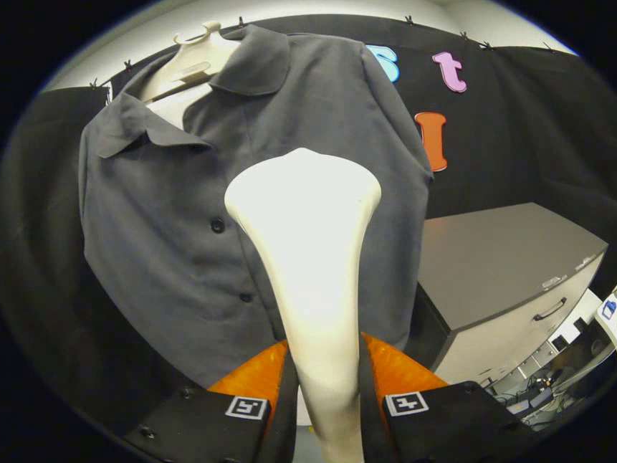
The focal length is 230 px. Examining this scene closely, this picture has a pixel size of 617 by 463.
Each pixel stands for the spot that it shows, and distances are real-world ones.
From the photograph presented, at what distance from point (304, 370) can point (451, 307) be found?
0.940 feet

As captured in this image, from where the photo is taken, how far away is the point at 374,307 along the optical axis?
0.948ft

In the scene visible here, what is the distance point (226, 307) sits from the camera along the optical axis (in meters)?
0.271

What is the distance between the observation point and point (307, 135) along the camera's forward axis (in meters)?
0.215

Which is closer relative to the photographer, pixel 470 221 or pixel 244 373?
pixel 244 373

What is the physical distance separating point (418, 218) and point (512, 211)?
545 millimetres

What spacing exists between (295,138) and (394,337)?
0.356 m

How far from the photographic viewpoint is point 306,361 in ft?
0.331

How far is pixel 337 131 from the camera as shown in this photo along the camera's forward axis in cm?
21.4

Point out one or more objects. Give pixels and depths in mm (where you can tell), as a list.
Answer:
- grey cabinet (507, 262): 310 mm
- white hanger (194, 59)
- white garment steamer (308, 235): 114 mm
- dark grey button-up shirt (163, 213): 219 mm

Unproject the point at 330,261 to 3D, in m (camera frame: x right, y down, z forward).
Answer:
(0.011, 0.017, 0.111)

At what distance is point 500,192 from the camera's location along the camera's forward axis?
3.298 ft

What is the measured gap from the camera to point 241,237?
23.9 centimetres

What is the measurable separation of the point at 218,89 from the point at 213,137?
61 mm

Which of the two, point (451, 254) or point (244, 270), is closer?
point (244, 270)

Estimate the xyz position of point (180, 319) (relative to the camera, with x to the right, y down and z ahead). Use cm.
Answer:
(-18.3, 13.8, 26.5)

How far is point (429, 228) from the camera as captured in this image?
53.1 centimetres

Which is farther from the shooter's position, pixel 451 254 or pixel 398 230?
pixel 451 254
